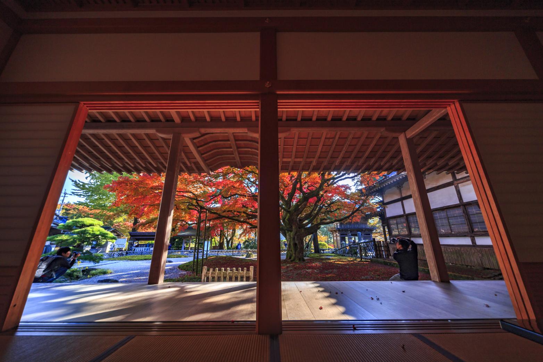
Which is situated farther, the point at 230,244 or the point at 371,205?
the point at 230,244

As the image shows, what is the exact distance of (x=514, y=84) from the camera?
2.02 m

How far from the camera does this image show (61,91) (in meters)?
2.00

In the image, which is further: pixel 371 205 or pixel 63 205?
pixel 63 205

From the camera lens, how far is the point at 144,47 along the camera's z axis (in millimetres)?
2195

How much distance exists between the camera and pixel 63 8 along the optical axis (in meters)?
2.29

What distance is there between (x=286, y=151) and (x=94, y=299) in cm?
390

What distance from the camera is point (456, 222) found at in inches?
257

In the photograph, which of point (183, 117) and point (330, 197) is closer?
point (183, 117)

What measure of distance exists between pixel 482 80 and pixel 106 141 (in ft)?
19.5

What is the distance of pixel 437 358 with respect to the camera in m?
1.10

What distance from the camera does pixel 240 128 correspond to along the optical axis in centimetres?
356

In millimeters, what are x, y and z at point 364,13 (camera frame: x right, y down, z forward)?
(1135, -2046, 2307)

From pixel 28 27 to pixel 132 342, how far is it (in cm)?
356

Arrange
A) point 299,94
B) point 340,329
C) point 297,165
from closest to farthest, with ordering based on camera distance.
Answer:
point 340,329 < point 299,94 < point 297,165

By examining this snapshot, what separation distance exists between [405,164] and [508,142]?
1701 millimetres

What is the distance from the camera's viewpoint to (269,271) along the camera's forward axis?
1543 mm

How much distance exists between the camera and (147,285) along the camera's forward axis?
9.27 ft

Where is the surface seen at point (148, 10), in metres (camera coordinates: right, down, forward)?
(-1.50, -2.08, 2.30)

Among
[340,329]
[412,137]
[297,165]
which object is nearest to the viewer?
[340,329]

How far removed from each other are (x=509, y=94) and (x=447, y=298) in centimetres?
230

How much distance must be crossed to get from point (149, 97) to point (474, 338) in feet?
11.3

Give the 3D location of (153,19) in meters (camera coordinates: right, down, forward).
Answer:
(-1.41, -1.93, 2.26)
